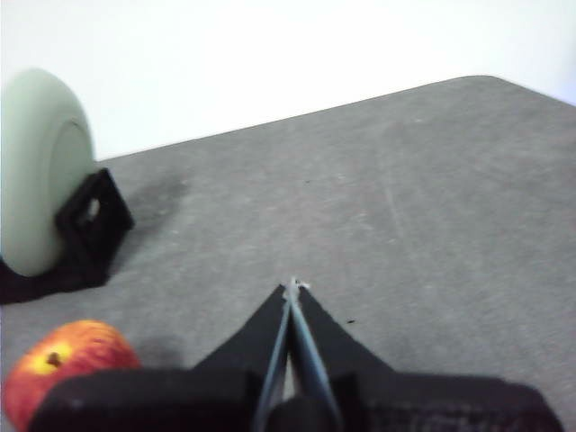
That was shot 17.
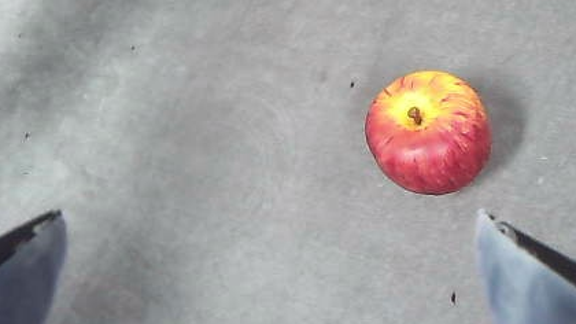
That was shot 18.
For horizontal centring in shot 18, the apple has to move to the left.
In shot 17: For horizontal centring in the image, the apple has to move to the right.
